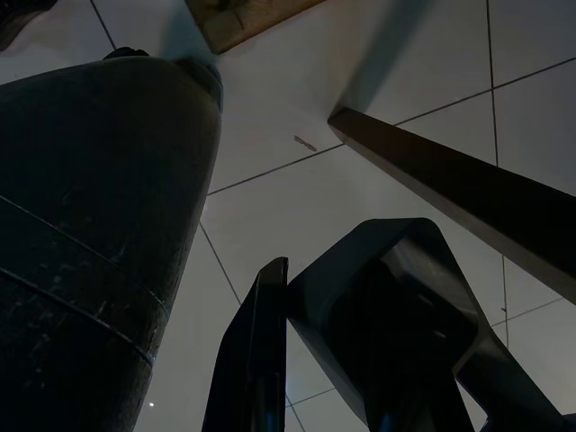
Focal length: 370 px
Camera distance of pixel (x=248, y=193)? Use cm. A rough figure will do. ~62 cm
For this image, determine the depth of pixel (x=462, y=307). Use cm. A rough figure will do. ~10 cm
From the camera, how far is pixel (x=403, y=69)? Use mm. ~580 mm
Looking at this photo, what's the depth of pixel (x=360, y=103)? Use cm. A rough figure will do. ~59 cm
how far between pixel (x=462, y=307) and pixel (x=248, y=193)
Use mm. ~536 mm
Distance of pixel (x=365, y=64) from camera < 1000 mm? yes
